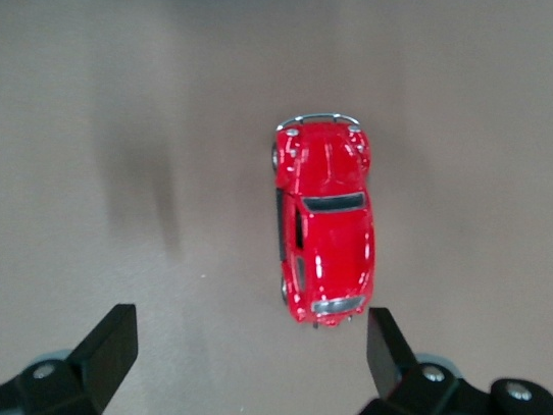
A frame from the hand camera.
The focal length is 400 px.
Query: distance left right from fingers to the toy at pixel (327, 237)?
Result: right 2.9 centimeters
